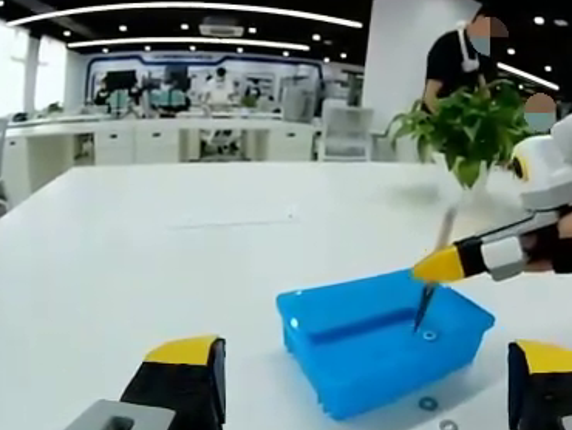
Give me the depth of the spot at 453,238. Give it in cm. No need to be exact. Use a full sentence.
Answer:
Along the camera's viewing axis, the spot at 453,238 is 54 centimetres out.
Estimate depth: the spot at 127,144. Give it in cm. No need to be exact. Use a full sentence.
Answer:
The camera sees the spot at 127,144 at a depth of 243 centimetres.
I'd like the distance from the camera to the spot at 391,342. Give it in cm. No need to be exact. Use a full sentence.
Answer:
The spot at 391,342 appears at a camera distance of 29 centimetres.
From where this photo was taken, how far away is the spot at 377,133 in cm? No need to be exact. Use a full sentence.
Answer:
The spot at 377,133 is at a depth of 298 centimetres.
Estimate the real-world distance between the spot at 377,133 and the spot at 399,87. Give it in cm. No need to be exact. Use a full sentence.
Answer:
In the real scene, the spot at 377,133 and the spot at 399,87 are separated by 61 centimetres, point to point.
